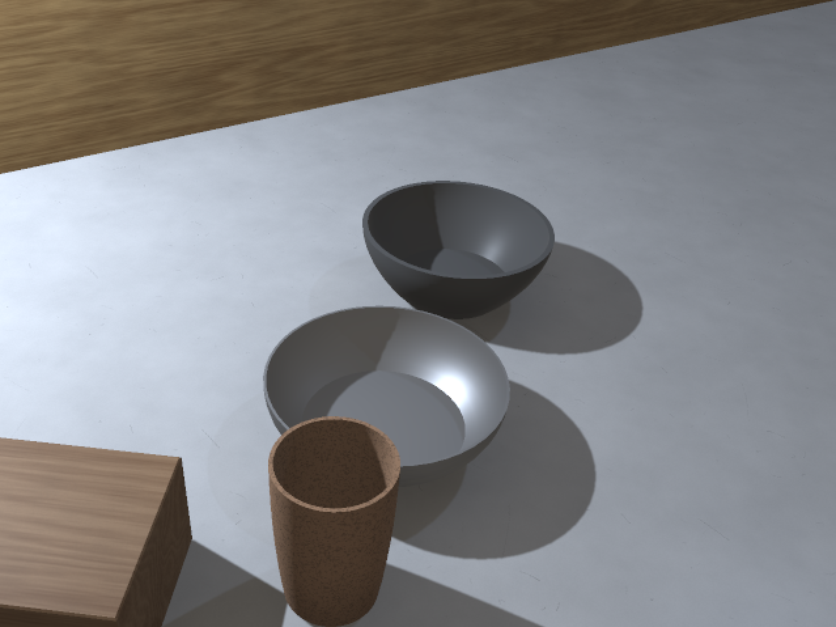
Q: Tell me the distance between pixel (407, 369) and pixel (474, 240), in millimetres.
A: 150
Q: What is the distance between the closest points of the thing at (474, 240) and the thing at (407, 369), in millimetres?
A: 26
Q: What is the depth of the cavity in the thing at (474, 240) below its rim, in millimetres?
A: 42
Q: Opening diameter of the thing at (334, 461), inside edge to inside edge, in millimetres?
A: 49
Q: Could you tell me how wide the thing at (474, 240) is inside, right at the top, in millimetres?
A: 118
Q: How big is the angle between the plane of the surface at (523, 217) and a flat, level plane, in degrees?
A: 76
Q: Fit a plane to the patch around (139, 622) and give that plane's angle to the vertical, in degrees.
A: 0
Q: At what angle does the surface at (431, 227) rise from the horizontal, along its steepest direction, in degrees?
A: 57
